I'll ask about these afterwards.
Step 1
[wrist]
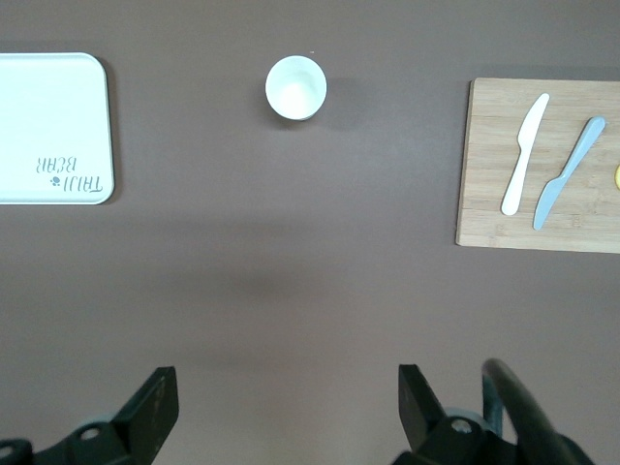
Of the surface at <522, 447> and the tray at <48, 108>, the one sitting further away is the tray at <48, 108>.
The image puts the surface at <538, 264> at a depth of 56.4 cm.
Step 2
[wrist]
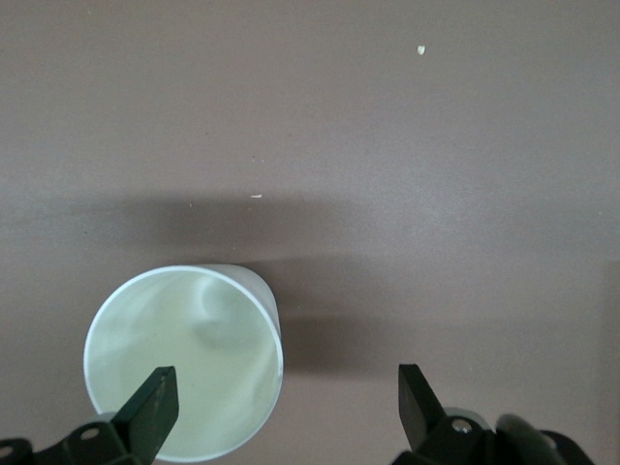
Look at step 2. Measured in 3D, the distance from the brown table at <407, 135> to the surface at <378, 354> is 12.9 cm.
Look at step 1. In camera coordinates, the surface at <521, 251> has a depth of 56.2 cm.
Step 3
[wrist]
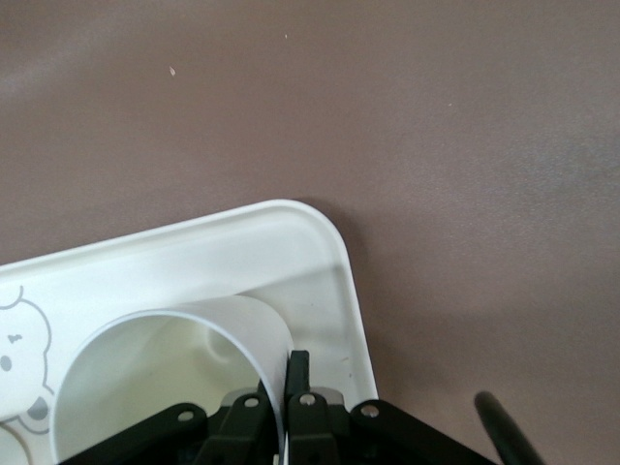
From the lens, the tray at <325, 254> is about 18.4 cm away.
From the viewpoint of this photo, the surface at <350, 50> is 18.5 cm away.
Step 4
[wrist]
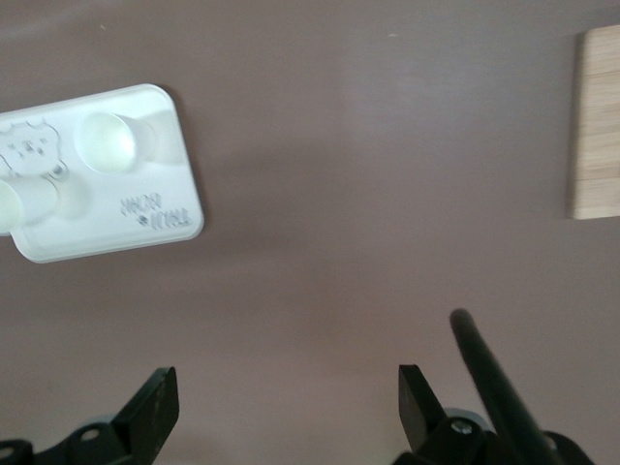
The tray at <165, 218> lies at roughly 56.6 cm from the camera.
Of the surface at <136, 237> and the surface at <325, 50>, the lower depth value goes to the surface at <325, 50>.
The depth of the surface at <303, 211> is 55.0 cm.
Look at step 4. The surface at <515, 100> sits 48.7 cm from the camera.
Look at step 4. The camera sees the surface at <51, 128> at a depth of 54.2 cm.
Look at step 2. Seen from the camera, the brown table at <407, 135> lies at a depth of 21.5 cm.
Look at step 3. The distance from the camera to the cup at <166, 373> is 17.2 cm.
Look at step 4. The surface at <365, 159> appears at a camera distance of 52.2 cm.
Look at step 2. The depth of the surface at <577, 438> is 22.3 cm.
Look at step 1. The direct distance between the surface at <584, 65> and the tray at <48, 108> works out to 78.3 cm.
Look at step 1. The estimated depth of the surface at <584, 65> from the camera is 52.1 cm.
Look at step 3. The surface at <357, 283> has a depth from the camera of 18.9 cm.
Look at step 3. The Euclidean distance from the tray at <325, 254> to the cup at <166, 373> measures 9.3 cm.
